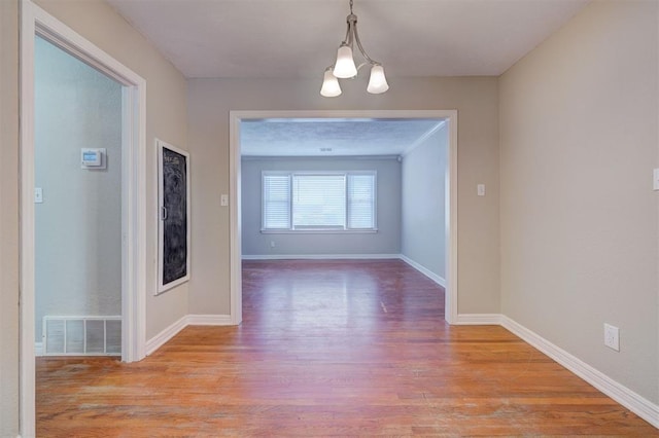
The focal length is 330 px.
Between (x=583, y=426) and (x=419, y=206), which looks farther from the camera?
(x=419, y=206)

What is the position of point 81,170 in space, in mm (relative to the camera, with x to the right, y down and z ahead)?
(-1888, -373, 2539)

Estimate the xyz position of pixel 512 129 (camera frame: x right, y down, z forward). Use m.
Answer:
(1.68, -0.83, 3.06)

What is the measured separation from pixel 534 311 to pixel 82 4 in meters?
3.81

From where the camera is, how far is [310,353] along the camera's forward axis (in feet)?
8.56

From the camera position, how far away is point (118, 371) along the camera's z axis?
2.31 metres

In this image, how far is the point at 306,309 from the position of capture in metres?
3.82

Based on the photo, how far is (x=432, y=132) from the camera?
554 centimetres

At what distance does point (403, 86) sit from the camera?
3.27 m

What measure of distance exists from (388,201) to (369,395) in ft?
21.3

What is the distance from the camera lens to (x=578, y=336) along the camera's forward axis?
2.27 meters

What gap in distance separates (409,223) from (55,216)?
609cm

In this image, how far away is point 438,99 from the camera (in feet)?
10.7

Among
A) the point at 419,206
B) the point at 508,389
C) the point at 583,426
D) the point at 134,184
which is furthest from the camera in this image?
the point at 419,206

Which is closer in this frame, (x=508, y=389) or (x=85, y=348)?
(x=508, y=389)

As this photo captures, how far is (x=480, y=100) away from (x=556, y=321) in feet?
6.89

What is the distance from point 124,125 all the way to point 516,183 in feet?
10.7

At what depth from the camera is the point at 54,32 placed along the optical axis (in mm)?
1717

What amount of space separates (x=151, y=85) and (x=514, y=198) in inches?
128

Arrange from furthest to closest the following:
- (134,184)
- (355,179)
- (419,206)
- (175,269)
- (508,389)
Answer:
(355,179) → (419,206) → (175,269) → (134,184) → (508,389)

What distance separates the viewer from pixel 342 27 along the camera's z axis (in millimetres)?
2416

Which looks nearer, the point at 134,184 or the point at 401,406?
the point at 401,406

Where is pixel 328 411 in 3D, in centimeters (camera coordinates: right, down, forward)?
(0, 106, 184)
